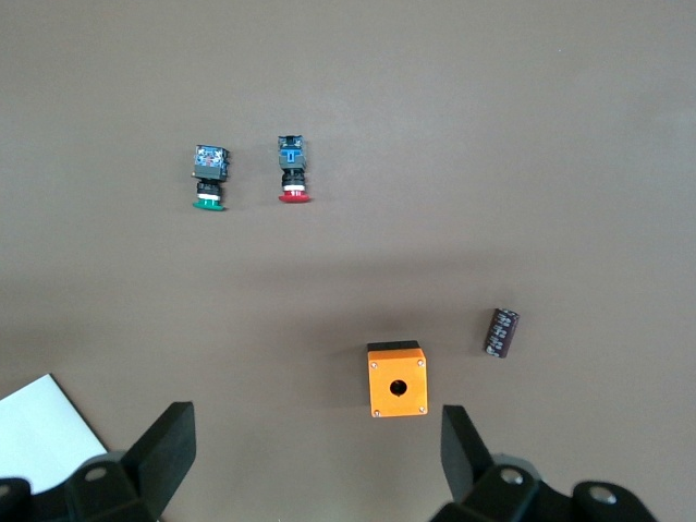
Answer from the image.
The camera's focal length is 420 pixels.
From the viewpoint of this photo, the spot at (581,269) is 56.9 cm away.
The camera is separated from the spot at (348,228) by 56.3 cm.
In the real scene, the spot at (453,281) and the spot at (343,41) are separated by 34.0 cm, point to point.
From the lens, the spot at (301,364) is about 59.5 cm away.
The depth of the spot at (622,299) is 57.5 cm.
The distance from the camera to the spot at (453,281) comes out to 57.4 cm.
